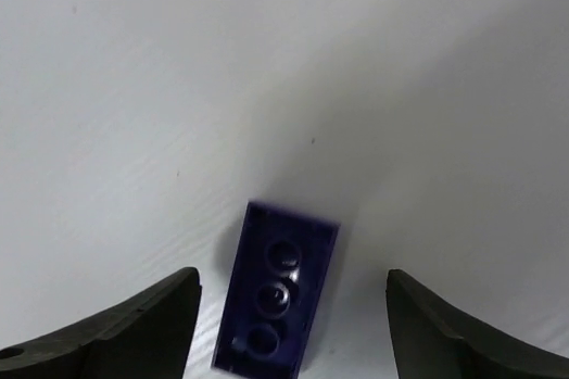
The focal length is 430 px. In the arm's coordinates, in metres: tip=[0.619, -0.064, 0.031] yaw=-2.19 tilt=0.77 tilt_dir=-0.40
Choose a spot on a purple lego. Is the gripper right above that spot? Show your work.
Purple lego: pixel (285, 245)
Where the gripper would land: (291, 278)
Error right in the picture ~ -0.002 m
Error up in the picture ~ 0.011 m
Picture right, in the arm's axes = (cos(yaw), sin(yaw)) = (cos(-2.19), sin(-2.19)) = (-0.580, -0.814)
Picture up, in the arm's axes = (-sin(yaw), cos(yaw)) = (0.814, -0.580)
Move = error right * picture right + error up * picture up = -0.002 * (-0.580, -0.814) + 0.011 * (0.814, -0.580) = (0.010, -0.005) m
Goal = tip + move = (0.619, -0.064) + (0.010, -0.005) = (0.629, -0.069) m
Distance to move = sqrt(0.010**2 + (-0.005)**2) = 0.011 m
Lined up (within 0.02 m)? 0.011 < 0.02, so yes
